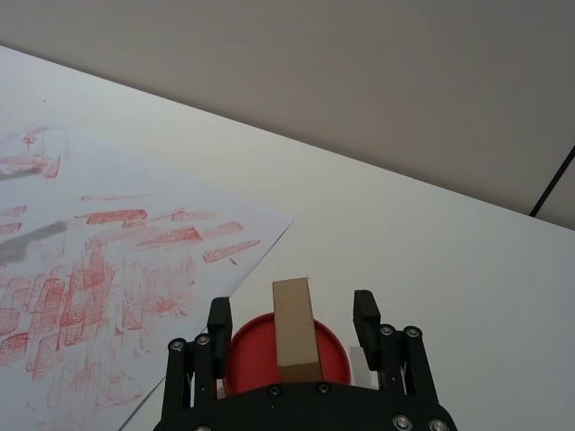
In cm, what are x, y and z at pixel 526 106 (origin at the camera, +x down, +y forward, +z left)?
(-9.3, 30.7, -20.3)

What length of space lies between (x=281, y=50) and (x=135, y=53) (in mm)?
193

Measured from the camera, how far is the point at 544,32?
27.9 cm

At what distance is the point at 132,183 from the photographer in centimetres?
29.9

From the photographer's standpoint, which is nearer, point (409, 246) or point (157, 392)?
point (157, 392)

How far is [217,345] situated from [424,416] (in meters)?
0.08

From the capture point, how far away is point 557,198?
1.094 feet

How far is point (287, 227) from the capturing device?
279 mm

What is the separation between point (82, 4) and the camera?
431mm

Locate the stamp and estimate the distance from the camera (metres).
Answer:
[295,329], 0.143 metres

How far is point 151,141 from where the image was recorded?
35.5 centimetres

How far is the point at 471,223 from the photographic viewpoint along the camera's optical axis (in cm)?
30.3

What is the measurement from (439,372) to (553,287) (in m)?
0.13

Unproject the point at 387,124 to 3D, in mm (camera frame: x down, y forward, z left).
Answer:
(-90, 359, -98)

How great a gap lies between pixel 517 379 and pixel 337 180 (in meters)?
0.20

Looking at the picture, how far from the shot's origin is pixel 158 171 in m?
0.32

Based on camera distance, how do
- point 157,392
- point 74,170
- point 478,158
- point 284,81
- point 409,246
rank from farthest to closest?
point 284,81
point 478,158
point 74,170
point 409,246
point 157,392

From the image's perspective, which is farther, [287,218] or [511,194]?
[511,194]
